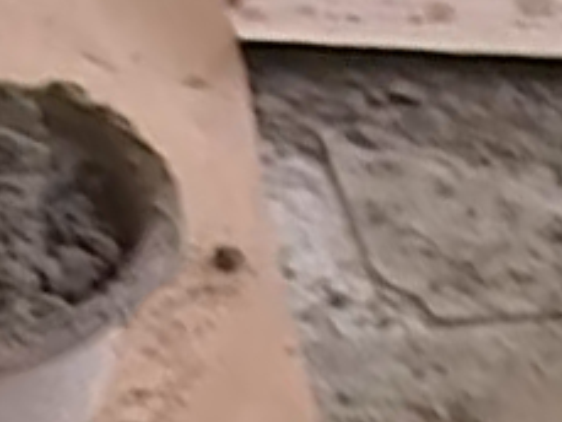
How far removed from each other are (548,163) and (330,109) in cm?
17.3

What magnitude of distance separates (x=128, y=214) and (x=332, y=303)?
21.9 centimetres

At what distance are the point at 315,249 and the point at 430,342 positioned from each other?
114 millimetres

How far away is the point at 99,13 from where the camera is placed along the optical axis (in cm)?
120.1

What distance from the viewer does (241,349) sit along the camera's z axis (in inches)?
35.45

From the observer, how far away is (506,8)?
4.109 ft

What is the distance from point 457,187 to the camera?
1.05 meters

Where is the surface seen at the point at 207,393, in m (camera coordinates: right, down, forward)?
(-0.045, 0.113, 0.865)

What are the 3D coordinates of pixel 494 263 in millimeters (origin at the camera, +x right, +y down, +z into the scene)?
(147, 37, 984)

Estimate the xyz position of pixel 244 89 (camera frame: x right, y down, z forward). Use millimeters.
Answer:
(-30, -96, 1124)

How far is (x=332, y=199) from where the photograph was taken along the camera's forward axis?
1.04 metres

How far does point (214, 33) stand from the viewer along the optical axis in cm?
116.6

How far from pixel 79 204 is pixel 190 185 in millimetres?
257

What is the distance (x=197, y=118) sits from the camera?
1093mm

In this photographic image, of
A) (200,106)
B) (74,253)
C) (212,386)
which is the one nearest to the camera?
(74,253)

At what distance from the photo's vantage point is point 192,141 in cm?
107.0

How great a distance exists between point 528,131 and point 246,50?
23.4 cm

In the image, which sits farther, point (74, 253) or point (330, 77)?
point (330, 77)

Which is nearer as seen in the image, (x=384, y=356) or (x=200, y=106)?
(x=384, y=356)

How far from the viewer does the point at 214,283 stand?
3.107ft

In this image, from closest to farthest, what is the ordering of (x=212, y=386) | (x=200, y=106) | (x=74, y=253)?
(x=74, y=253), (x=212, y=386), (x=200, y=106)

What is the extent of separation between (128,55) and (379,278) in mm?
313
